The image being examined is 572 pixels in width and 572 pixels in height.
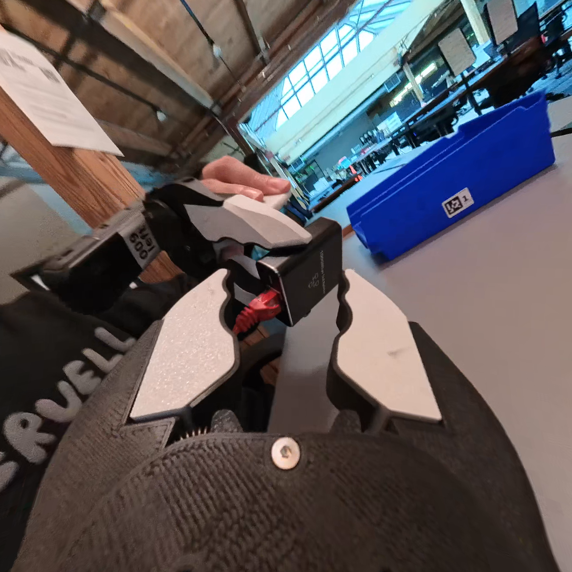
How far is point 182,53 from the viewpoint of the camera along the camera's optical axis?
3.33 metres

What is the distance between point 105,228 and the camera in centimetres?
18.2

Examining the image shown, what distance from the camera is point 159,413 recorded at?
0.06 meters

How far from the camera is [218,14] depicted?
3.17 metres

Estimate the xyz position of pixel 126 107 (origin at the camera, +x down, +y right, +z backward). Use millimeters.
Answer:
(-2577, -2309, -3474)

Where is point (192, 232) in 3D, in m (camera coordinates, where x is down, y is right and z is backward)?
(-0.042, -0.074, -0.188)

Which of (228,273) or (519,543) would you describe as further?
(228,273)

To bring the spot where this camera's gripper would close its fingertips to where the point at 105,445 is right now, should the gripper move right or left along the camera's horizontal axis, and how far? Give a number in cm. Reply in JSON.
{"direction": "left", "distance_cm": 4.1}

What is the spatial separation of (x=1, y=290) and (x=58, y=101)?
11.315 ft

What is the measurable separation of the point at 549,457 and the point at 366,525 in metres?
0.16

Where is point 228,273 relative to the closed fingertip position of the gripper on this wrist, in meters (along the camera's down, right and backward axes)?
(0.002, -0.029, 0.025)

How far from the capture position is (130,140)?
377.5 cm

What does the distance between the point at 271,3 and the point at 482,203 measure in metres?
5.28

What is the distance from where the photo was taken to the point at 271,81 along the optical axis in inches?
179.09

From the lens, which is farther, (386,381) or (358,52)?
(358,52)

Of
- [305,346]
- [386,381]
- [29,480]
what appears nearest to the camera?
[386,381]

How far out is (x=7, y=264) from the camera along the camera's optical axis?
3.03 meters

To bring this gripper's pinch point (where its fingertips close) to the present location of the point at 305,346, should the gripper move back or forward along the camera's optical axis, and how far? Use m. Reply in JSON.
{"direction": "forward", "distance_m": 0.243}

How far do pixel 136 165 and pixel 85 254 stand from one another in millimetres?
5483

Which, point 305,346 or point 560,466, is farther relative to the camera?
point 305,346

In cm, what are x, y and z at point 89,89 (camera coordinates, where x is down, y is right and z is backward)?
(-235.4, -235.7, -287.9)

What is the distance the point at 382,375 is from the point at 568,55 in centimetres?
589.4

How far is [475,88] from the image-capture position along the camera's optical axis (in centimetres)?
238.9

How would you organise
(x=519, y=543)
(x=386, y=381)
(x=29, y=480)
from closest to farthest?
(x=519, y=543) → (x=386, y=381) → (x=29, y=480)

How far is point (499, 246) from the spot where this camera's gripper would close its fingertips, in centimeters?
29.4

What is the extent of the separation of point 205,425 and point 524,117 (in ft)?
1.69

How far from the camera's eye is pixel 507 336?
0.19 meters
